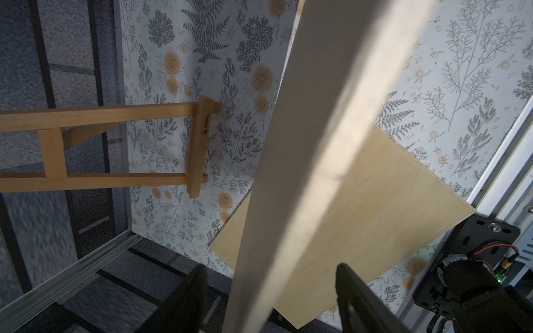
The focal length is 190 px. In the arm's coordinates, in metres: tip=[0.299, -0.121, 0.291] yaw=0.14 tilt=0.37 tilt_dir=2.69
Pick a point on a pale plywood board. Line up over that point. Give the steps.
Pale plywood board: at (393, 208)
Going straight down, the gripper lands at: (269, 271)
Offset right in the image ≈ 0.138 m
Offset up in the image ≈ -0.081 m (as if seen from straight overhead; perspective puts the point's pixel above the landing spot)
Image right, in the arm's axes = (cos(yaw), sin(yaw)) = (cos(0.14), sin(0.14)) = (0.990, 0.140)
Image up, in the arm's axes = (-sin(yaw), cos(yaw)) = (-0.140, 0.990)
Move = offset right × image right + offset up × image up = 0.138 × (0.990, 0.140) + (-0.081) × (-0.140, 0.990) = (0.148, -0.061) m
New position = tip + move = (0.299, -0.121) + (0.148, -0.061) = (0.447, -0.182) m
Length of the move = √(0.148² + (-0.061)²) = 0.160 m
Lined up before the move (within 0.02 m)? 0.160 ≥ 0.02, so no
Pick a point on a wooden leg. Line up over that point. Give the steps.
Wooden leg: at (200, 125)
Going straight down, the gripper lands at: (269, 271)
Offset right in the image ≈ -0.196 m
Offset up in the image ≈ 0.050 m
Image right, in the arm's axes = (cos(yaw), sin(yaw)) = (cos(0.14), sin(0.14)) = (0.990, 0.140)
Image up, in the arm's axes = (-sin(yaw), cos(yaw)) = (-0.140, 0.990)
Move = offset right × image right + offset up × image up = -0.196 × (0.990, 0.140) + 0.050 × (-0.140, 0.990) = (-0.201, 0.022) m
New position = tip + move = (0.299, -0.121) + (-0.201, 0.022) = (0.098, -0.099) m
Length of the move = √((-0.201)² + 0.022²) = 0.202 m
Lined up before the move (within 0.02 m)? 0.202 ≥ 0.02, so no
